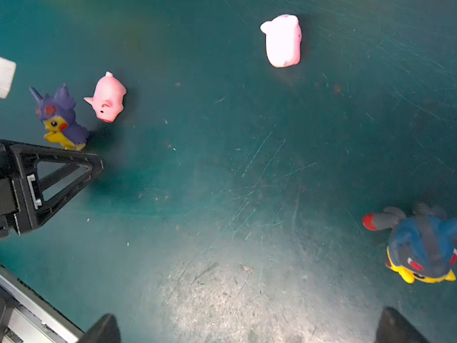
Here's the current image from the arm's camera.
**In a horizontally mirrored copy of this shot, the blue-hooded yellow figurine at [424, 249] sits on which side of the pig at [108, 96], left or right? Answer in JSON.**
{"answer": "left"}

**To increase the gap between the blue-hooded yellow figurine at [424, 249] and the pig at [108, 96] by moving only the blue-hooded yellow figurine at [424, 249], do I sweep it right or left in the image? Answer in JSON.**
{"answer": "right"}

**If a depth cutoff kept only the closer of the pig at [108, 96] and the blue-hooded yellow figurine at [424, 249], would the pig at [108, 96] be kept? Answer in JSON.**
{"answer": "no"}

